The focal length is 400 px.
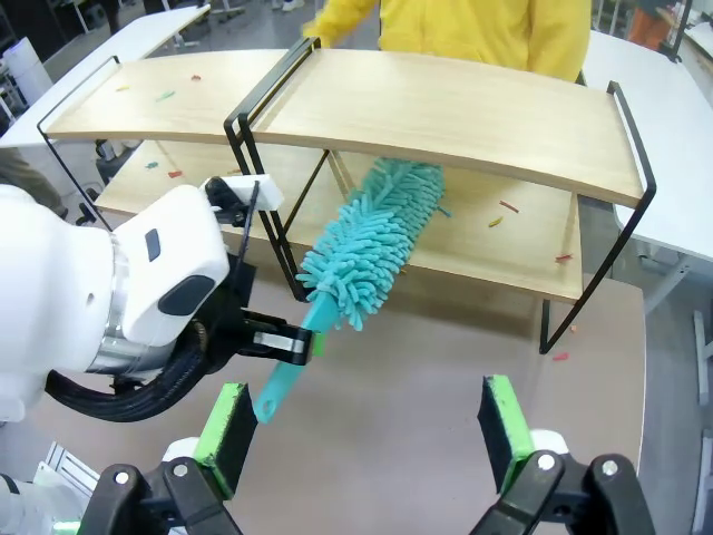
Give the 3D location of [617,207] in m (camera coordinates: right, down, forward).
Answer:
(0.520, -0.135, 0.681)

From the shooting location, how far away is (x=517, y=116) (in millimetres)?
365

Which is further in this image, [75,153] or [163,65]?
[75,153]

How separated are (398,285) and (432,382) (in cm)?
17.6

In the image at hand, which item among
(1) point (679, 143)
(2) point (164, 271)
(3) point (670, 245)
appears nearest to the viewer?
(2) point (164, 271)

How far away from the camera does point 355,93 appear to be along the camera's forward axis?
1.321ft

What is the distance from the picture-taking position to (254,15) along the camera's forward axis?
3.662 metres

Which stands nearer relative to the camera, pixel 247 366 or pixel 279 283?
pixel 247 366

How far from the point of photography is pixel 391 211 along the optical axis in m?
0.455

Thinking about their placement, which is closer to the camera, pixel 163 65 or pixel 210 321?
pixel 210 321

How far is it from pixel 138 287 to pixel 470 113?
33.6 cm

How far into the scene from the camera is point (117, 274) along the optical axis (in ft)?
0.599

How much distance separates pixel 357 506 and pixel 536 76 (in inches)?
23.40

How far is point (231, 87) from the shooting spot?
0.445 metres

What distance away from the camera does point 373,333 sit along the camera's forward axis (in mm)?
623

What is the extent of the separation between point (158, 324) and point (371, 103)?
1.006 feet

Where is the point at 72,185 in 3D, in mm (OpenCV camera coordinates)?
(-1974, -626, 2266)

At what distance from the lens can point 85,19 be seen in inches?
170.78

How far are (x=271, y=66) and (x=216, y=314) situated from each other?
370mm

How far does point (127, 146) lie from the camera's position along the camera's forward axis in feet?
5.737

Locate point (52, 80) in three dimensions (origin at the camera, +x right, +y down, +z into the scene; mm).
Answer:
(-3821, -2446, 3585)

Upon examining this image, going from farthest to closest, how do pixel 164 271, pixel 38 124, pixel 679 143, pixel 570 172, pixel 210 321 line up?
pixel 679 143 > pixel 38 124 > pixel 570 172 > pixel 210 321 > pixel 164 271

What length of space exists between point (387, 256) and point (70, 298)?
0.326 metres
